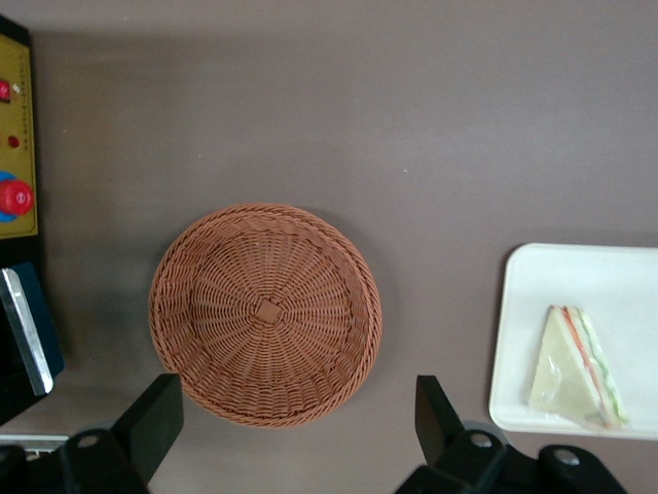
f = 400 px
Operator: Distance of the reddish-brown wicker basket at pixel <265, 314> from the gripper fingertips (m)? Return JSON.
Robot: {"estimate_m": 0.381}
